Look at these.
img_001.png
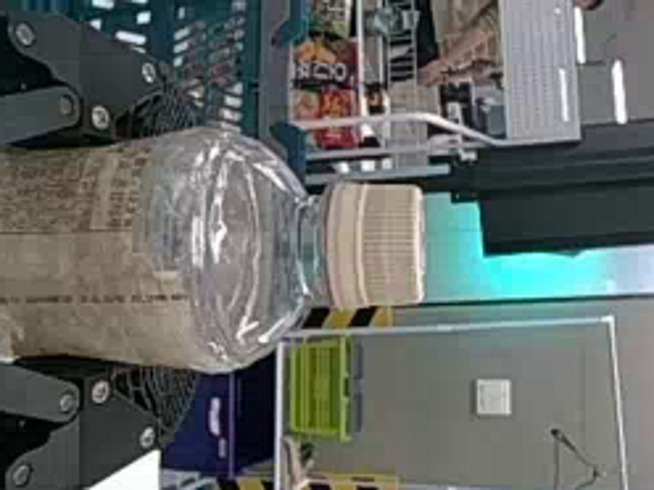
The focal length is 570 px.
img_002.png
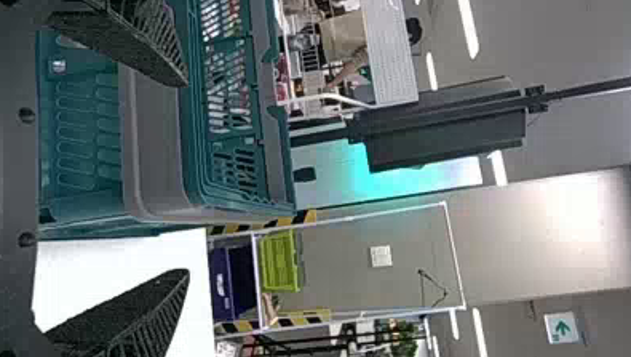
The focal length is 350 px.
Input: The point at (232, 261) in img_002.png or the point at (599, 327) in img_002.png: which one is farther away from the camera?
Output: point at (599, 327) in img_002.png
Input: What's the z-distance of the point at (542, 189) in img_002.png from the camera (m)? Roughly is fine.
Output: 2.1
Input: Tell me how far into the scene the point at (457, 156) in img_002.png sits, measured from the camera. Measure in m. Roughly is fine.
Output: 1.6
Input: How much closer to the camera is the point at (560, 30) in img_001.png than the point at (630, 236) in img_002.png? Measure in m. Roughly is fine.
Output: 0.4
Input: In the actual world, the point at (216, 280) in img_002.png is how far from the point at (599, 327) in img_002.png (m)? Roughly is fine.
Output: 2.7
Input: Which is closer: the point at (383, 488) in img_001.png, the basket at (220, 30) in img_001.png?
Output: basket at (220, 30) in img_001.png
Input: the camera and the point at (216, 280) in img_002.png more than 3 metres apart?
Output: No
